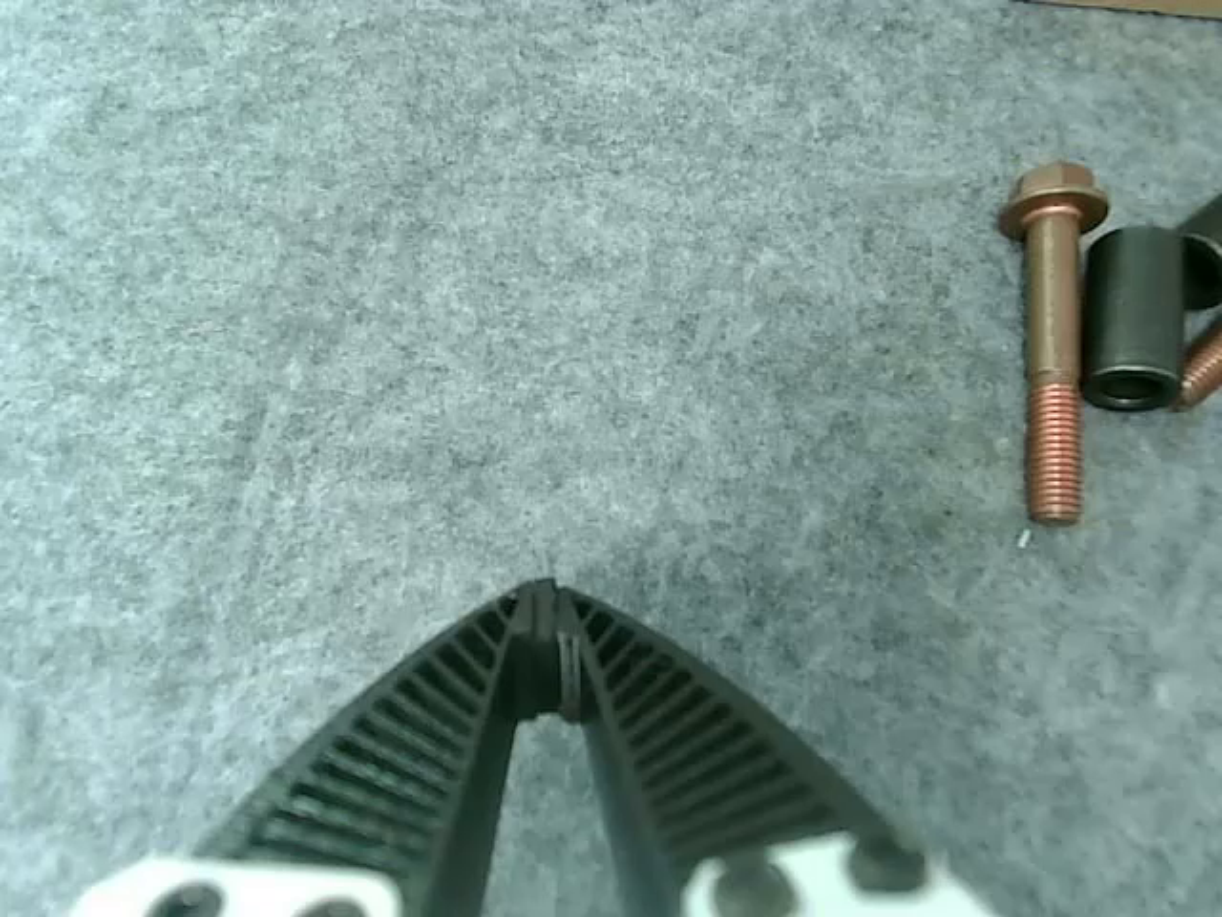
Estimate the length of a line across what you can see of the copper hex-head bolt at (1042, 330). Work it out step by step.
Actual size ≈ 7.2 cm
Opposite edges: (1027, 506), (1058, 163)
Size in the image = sqrt((1058 - 1027)^2 + (506 - 163)^2) = 344 px
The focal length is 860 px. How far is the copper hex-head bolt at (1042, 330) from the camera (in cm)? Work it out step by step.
Distance from the camera = focal length * actual size / size in the image = 860 * 7.2 / 344 = 18.0 cm
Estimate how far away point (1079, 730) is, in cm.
15.8
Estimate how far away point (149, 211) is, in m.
0.184
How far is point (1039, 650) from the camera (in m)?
0.163
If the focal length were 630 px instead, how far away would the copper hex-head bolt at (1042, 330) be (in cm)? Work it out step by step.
Distance from the camera = focal length * actual size / size in the image = 630 * 7.2 / 344 = 13.2 cm
